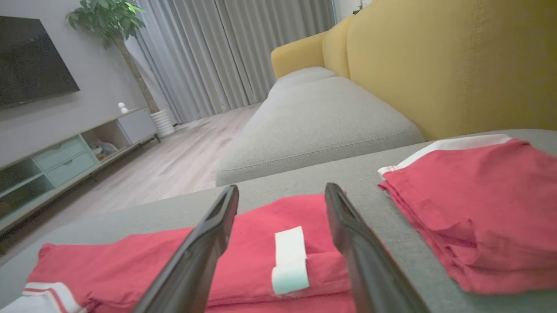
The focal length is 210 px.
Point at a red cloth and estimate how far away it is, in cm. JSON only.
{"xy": [261, 243], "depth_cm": 20.6}
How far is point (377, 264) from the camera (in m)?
0.063
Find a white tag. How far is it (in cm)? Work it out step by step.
Position in the image: (289, 261)
Endpoints: (275, 261), (306, 259)
Apparent span = sqrt((306 - 275)^2 + (261 - 259)^2) = 31 px
Physical span ≈ 2.4 cm
Distance from the camera = focal length * physical span / apparent span = 210 * 2.4 / 31 = 16.3 cm
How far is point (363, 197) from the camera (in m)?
0.254
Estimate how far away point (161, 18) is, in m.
3.066
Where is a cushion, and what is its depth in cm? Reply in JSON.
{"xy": [325, 121], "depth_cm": 59.3}
